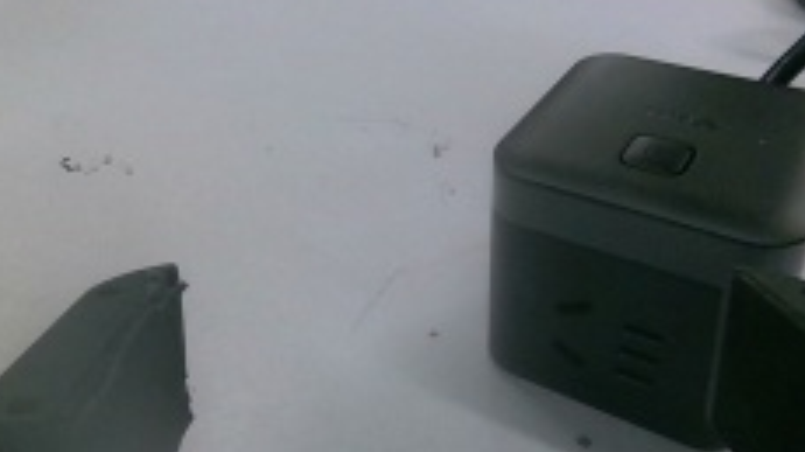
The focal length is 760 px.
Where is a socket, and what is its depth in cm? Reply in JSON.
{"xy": [663, 226], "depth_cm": 13.4}
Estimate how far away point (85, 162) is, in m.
0.27
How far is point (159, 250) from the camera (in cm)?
22.8
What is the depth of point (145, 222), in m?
0.24
